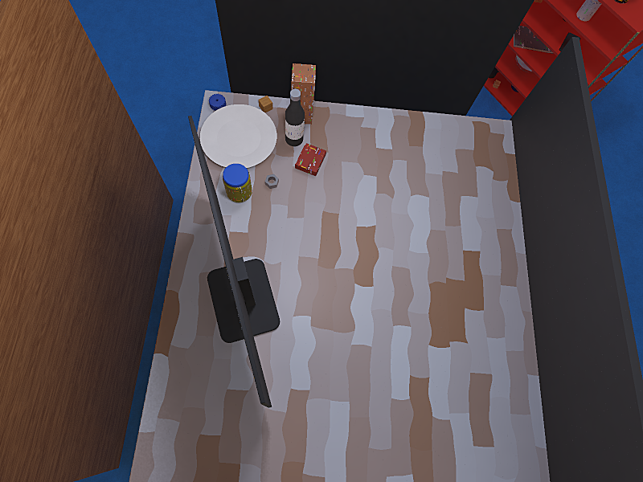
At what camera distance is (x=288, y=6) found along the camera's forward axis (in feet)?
5.407

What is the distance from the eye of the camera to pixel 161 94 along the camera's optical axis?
2.670m

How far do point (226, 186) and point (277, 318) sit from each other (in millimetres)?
415

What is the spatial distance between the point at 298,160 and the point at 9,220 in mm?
800

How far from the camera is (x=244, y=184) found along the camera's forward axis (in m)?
1.336

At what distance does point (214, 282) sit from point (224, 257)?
467 millimetres

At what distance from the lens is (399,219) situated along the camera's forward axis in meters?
1.439

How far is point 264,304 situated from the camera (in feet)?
4.265

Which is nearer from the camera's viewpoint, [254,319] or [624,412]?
[624,412]

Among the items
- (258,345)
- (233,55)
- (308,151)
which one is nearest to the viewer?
(258,345)

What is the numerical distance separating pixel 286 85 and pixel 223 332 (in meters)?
1.237

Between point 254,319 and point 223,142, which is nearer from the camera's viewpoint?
point 254,319

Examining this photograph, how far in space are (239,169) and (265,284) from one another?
13.63 inches

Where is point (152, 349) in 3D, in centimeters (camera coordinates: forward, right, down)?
(214.7, -80.0, 51.5)

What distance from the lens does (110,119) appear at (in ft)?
5.217

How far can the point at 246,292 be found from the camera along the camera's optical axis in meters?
1.145

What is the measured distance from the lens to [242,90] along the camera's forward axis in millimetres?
2090

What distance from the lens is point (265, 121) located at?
1.521 m

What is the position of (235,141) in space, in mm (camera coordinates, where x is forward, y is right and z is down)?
(1495, -282, -327)

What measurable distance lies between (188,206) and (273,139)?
0.353 meters

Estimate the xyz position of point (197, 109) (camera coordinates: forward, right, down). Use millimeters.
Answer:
(2649, -725, -767)

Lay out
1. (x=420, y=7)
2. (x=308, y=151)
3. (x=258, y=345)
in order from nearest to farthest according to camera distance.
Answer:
(x=258, y=345) → (x=308, y=151) → (x=420, y=7)
